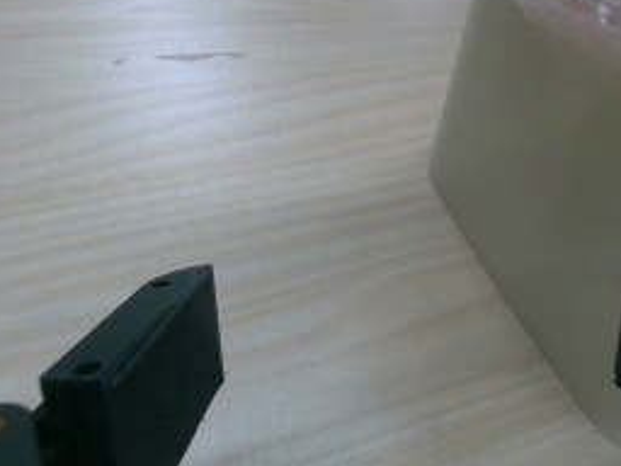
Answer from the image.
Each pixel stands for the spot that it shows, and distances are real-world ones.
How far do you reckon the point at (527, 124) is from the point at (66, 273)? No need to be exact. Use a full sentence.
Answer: The Euclidean distance from the point at (527, 124) to the point at (66, 273) measures 135 mm.
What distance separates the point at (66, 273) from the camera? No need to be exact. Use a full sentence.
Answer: The point at (66, 273) lies at roughly 160 mm from the camera.
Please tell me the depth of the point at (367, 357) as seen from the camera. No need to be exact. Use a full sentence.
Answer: The depth at the point at (367, 357) is 151 mm.
